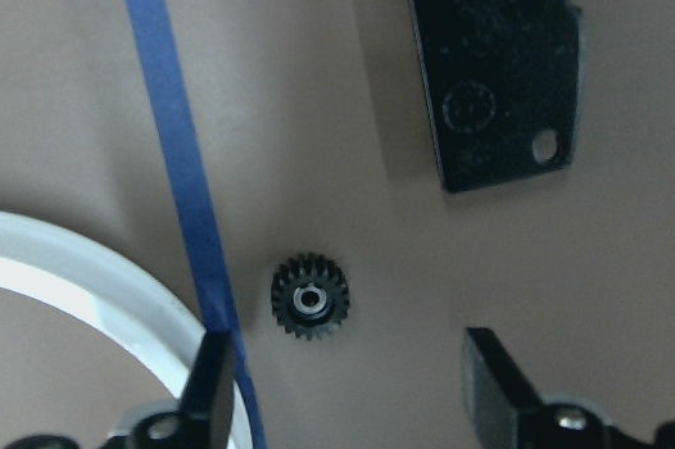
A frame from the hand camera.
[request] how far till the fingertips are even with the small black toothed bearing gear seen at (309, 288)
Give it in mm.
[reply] 7 mm
